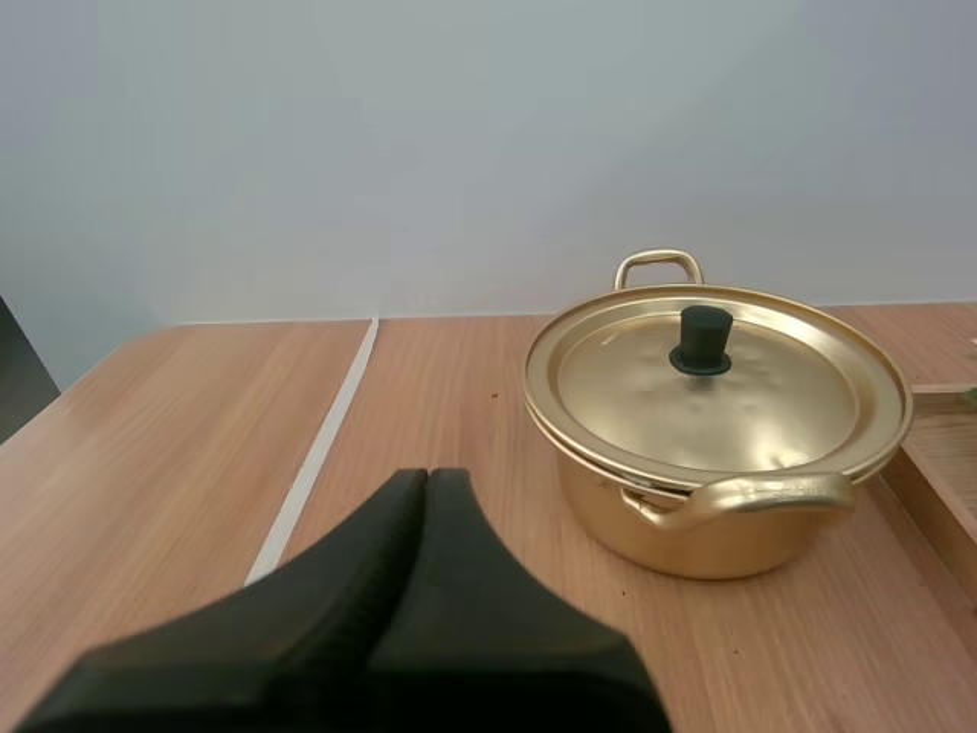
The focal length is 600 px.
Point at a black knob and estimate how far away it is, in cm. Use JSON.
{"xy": [699, 355], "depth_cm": 27.0}
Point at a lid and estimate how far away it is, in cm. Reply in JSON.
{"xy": [690, 385], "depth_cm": 26.4}
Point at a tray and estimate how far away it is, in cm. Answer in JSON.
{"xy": [931, 474], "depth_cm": 28.1}
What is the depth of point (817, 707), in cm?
21.7
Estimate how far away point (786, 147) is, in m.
0.418
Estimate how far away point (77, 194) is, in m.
0.468
